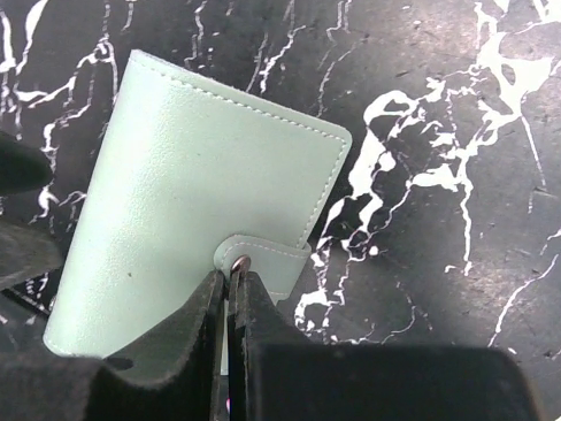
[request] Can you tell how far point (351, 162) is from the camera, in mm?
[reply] About 215 millimetres.
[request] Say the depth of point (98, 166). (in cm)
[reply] About 13.7 centimetres.
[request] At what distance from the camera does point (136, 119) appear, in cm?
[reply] About 12.9 centimetres.
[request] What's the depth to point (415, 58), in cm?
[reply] About 19.9 centimetres.
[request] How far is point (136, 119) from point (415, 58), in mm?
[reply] About 127 millimetres.
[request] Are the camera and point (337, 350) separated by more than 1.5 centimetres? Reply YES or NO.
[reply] YES.
